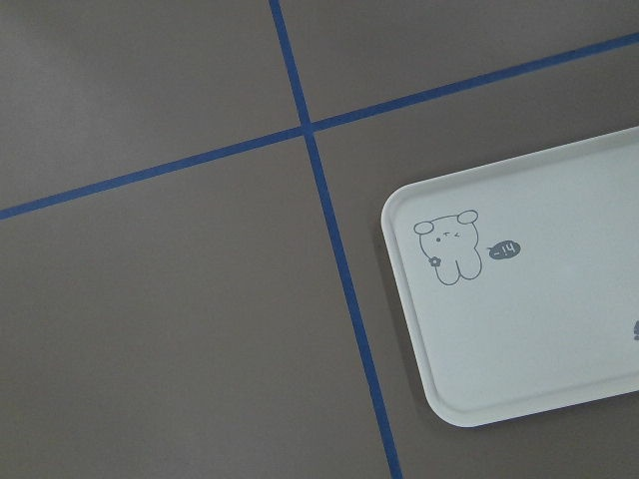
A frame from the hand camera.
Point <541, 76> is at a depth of 44 cm.
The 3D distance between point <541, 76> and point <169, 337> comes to 44 cm.
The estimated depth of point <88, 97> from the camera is 49 cm.
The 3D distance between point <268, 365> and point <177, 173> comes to 21 cm.
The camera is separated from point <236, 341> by 44 cm.
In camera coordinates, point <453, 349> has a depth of 42 cm.
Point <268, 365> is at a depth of 44 cm.
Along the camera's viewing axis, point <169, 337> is 45 cm out.
